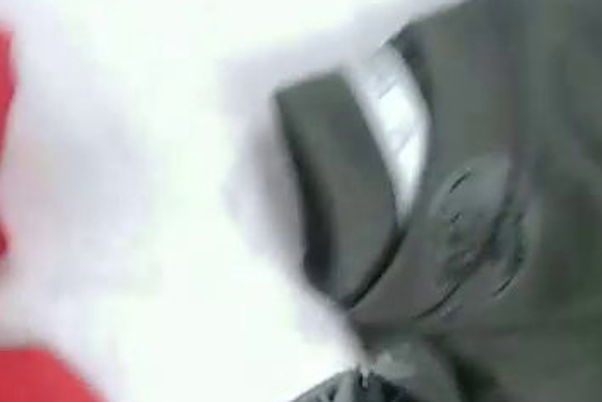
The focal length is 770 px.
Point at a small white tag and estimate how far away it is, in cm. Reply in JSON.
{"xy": [383, 82], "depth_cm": 19.1}
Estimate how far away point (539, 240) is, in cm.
20.2
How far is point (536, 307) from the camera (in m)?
0.207
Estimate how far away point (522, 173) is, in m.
0.199
